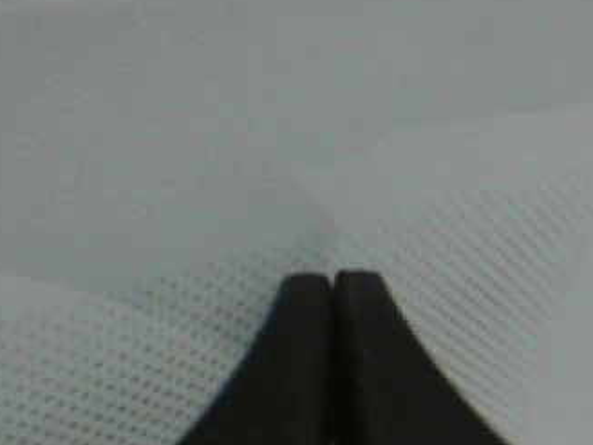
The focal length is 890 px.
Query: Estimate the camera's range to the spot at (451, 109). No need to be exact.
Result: I'd say 12 cm.
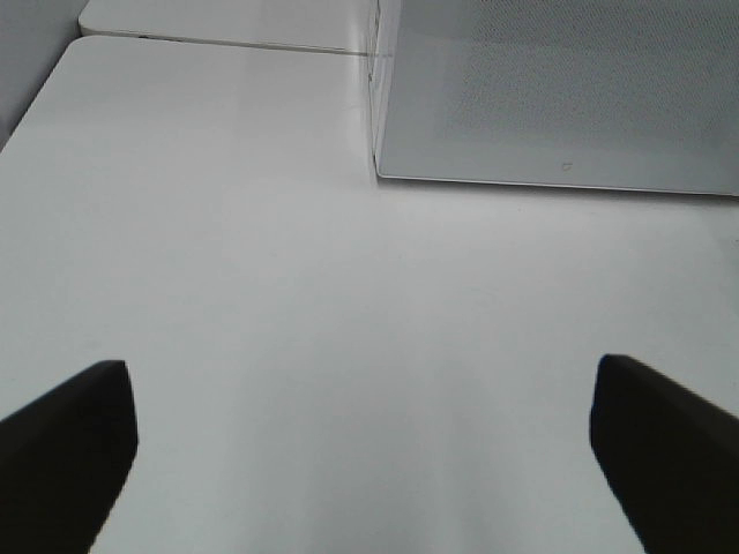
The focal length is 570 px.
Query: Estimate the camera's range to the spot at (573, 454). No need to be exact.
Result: I'd say 38 cm.
